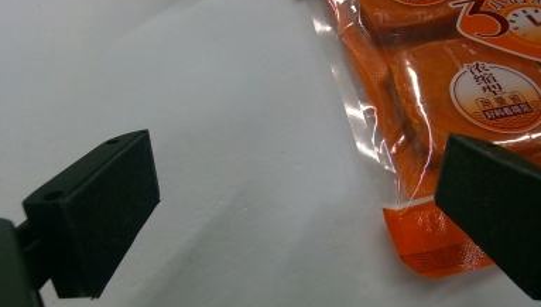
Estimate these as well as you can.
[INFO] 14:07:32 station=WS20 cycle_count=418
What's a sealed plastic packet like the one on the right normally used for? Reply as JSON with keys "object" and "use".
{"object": "sealed plastic packet", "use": "holding and protecting a product until it's opened"}
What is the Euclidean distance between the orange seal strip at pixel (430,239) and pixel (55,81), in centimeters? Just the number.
20.6
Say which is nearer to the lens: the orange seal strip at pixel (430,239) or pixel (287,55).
orange seal strip at pixel (430,239)
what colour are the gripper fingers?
The gripper fingers are black.
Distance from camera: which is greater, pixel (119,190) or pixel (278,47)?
pixel (278,47)
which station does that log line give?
The log line gives station WS20.
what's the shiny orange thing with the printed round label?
It's a sealed plastic packet with Chinese text printed on it.
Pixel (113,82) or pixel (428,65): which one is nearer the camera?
pixel (428,65)
